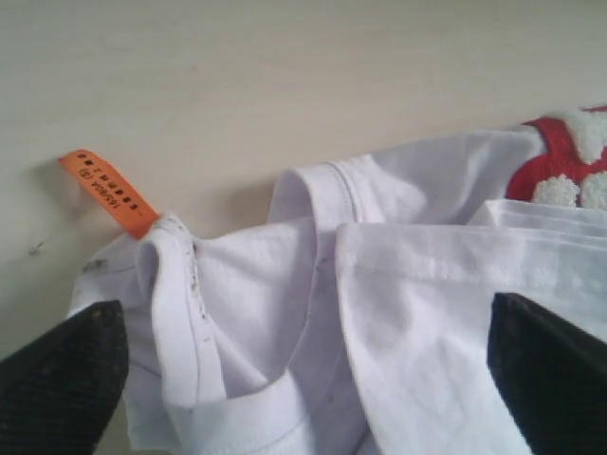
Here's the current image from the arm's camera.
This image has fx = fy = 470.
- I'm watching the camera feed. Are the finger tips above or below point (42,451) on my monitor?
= above
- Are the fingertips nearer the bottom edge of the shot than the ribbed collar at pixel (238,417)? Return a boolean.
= false
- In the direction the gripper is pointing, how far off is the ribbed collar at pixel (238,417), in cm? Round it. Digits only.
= 2
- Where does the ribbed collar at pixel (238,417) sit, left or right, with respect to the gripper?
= left
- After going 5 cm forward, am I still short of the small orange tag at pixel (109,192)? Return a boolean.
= true
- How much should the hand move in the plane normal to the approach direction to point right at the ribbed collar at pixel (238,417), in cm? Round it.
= 2 to the left, 5 down
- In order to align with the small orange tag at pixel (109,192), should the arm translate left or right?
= left
